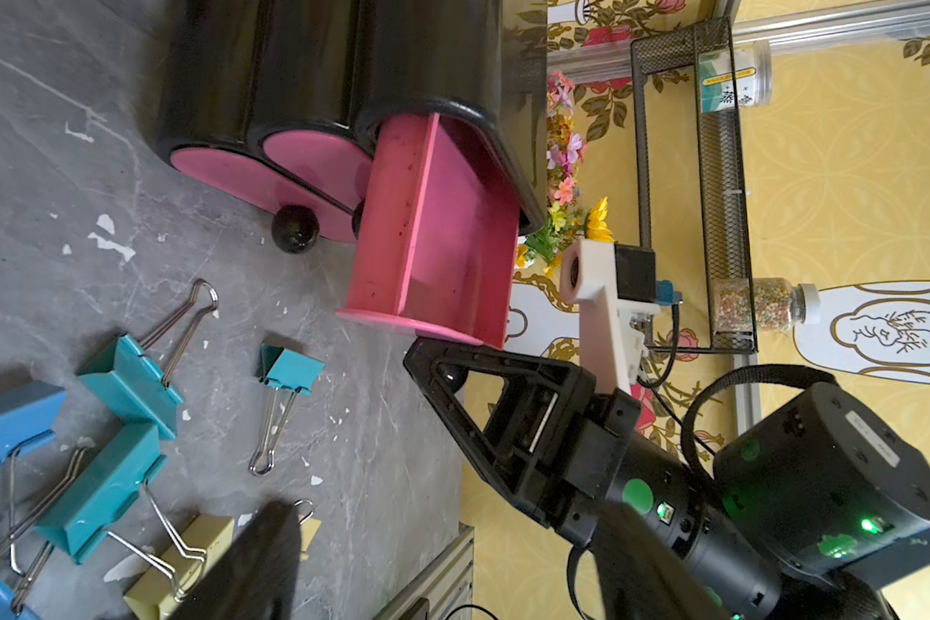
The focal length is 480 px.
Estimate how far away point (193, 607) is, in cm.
6.9
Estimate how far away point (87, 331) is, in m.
0.221
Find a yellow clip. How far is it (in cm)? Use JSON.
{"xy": [209, 534], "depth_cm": 26.6}
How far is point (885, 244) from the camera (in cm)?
66.6
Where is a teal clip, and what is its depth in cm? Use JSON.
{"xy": [98, 498], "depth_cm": 20.4}
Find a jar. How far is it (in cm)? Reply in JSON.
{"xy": [783, 303], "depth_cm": 58.2}
